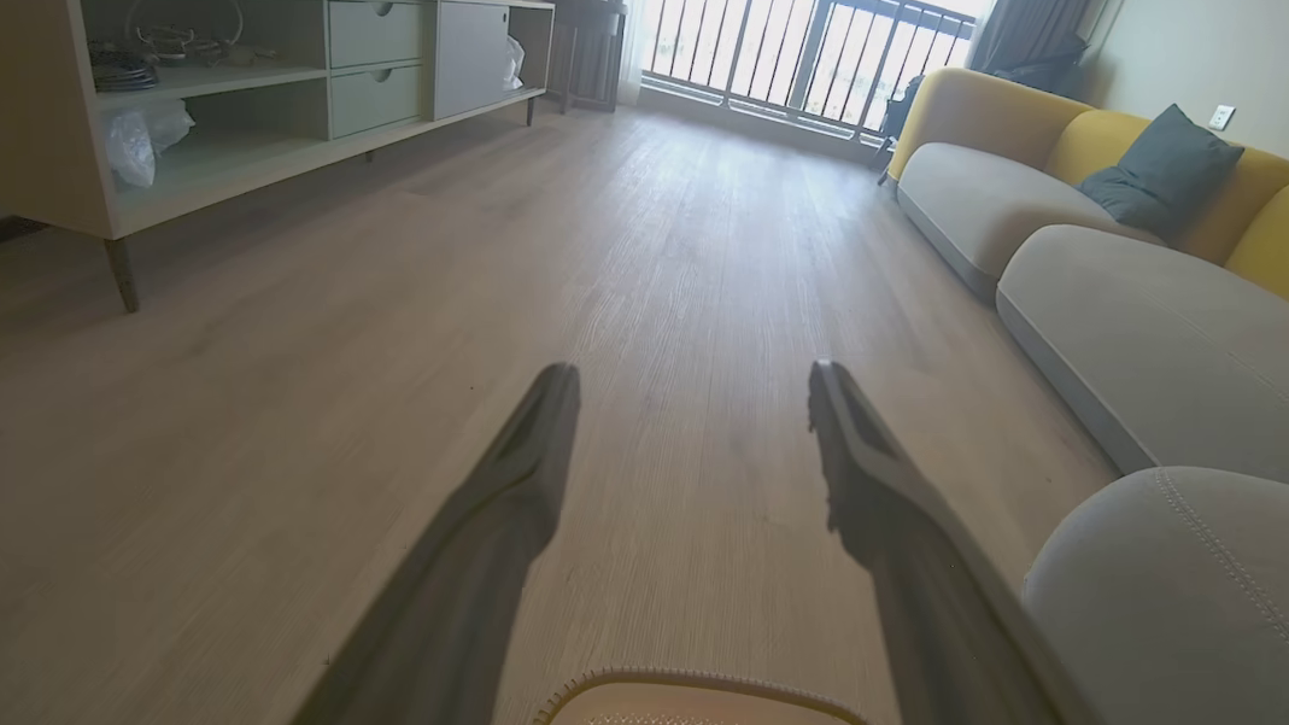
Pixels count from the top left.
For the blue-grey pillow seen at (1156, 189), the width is 0.37 m.
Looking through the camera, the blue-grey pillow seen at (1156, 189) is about 1.70 m away.
